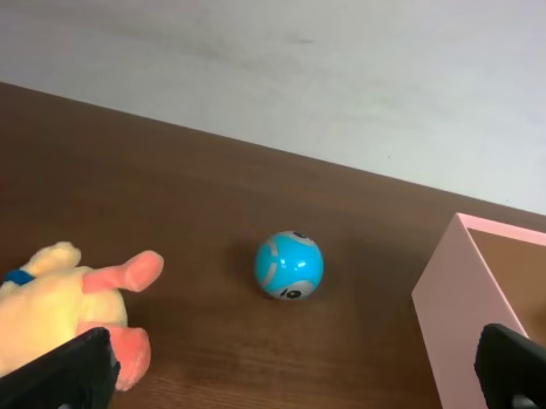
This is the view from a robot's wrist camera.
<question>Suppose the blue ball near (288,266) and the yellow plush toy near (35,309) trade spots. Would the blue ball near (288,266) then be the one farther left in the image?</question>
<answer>yes</answer>
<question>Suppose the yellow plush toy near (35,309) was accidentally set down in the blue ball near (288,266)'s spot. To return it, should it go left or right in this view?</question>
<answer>left</answer>
